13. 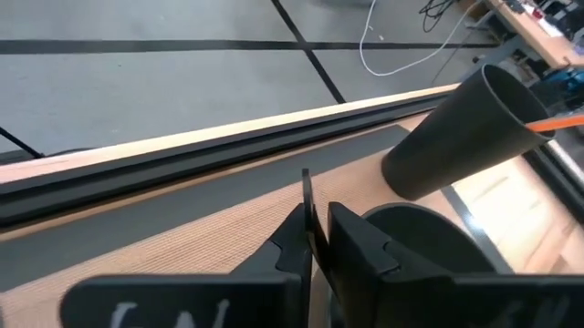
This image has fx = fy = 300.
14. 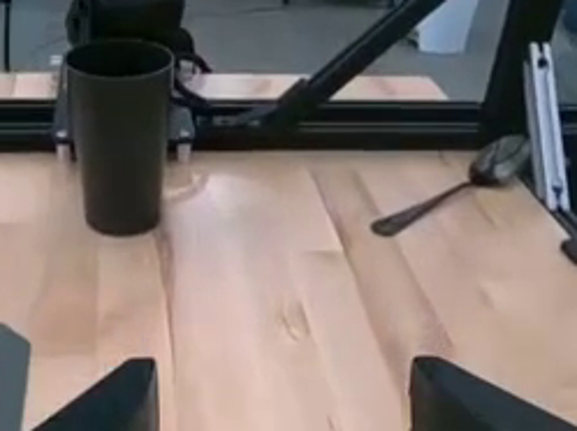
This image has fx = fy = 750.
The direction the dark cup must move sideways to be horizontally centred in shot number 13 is left.
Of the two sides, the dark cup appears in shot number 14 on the left.
